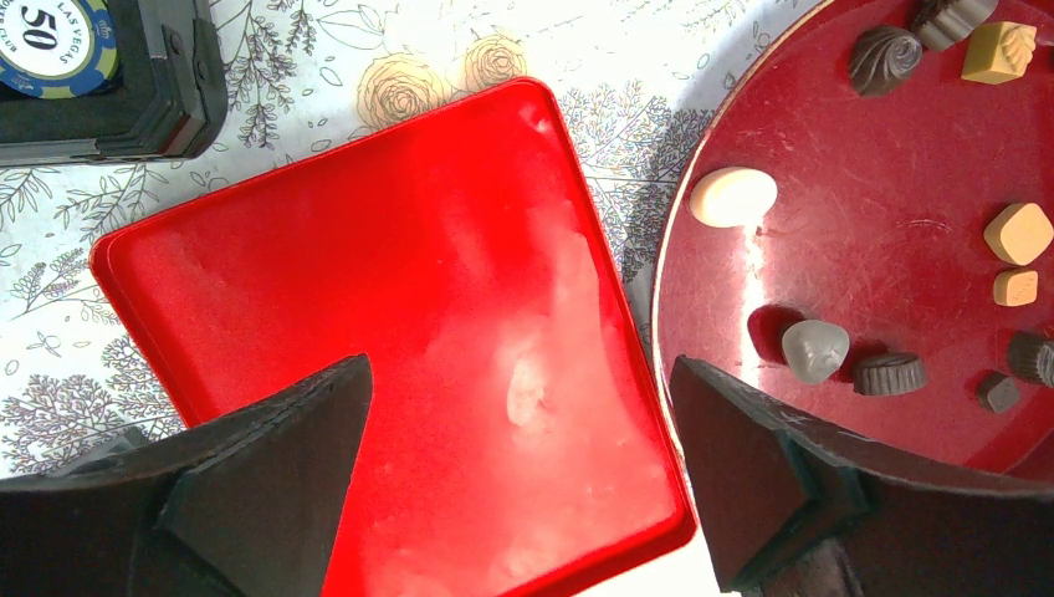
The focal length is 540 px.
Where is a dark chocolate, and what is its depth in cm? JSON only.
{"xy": [888, 50], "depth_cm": 23.0}
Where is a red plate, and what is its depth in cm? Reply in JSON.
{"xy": [408, 251], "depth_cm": 23.7}
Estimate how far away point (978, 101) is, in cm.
25.9
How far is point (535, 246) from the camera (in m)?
0.245
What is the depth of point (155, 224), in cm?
21.7
